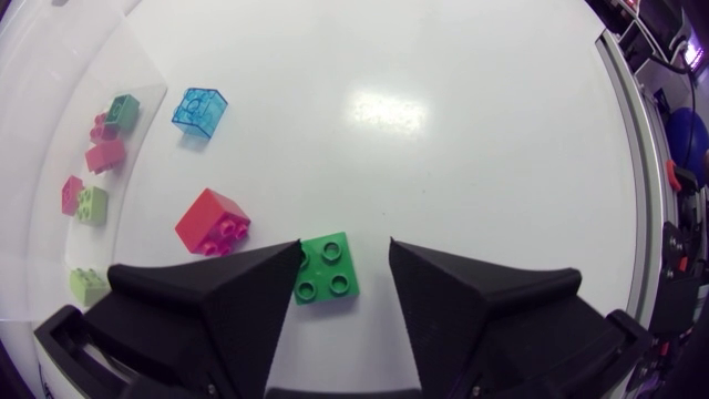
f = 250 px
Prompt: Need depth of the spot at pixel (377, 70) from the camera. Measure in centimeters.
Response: 17 cm

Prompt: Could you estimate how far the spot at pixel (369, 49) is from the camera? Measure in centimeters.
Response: 18 cm

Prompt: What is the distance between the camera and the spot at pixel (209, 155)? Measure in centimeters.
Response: 16 cm

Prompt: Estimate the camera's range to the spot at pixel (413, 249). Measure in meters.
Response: 0.08 m

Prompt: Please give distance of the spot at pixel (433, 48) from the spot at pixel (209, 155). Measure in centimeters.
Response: 19 cm

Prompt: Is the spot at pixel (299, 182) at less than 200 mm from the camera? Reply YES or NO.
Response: YES

